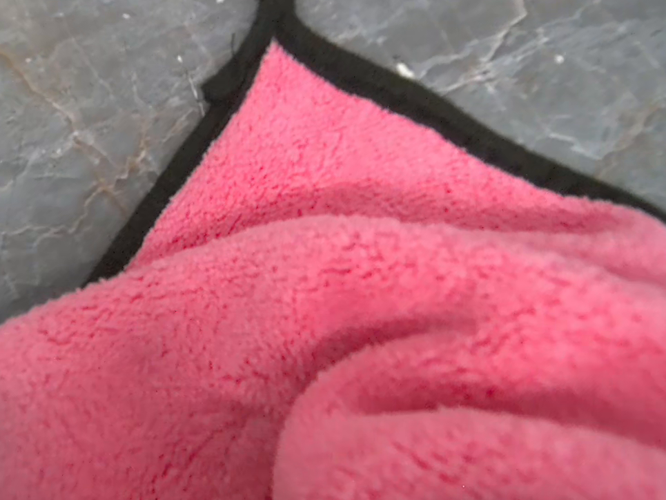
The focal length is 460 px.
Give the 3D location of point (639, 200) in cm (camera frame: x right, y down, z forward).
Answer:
(6.6, -1.1, 13.2)

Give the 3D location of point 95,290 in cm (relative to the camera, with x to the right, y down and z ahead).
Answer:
(-4.8, 0.8, 8.7)

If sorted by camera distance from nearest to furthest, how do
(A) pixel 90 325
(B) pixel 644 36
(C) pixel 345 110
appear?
(A) pixel 90 325 < (C) pixel 345 110 < (B) pixel 644 36

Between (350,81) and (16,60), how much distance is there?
8.5cm

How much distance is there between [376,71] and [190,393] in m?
0.08

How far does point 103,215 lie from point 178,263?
26mm

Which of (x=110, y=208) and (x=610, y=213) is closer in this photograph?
(x=110, y=208)

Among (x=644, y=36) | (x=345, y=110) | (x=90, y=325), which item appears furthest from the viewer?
(x=644, y=36)

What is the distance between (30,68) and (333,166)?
8.0 centimetres

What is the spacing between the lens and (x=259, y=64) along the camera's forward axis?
0.373 ft

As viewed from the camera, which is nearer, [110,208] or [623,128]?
[110,208]

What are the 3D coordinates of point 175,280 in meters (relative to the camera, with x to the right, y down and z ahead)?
(-0.032, 0.006, 0.092)

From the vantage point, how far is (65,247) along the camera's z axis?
0.322ft

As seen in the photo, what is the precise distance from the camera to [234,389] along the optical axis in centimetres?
9.6

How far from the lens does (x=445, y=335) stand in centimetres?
9.7

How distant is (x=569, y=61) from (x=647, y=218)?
3.9 cm

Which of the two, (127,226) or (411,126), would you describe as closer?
(127,226)

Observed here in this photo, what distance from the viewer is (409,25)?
127 mm

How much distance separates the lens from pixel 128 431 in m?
0.09

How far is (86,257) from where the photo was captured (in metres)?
0.10

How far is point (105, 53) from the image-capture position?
106mm

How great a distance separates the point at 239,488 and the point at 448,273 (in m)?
0.06

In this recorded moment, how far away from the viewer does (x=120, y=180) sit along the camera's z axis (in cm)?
10.3
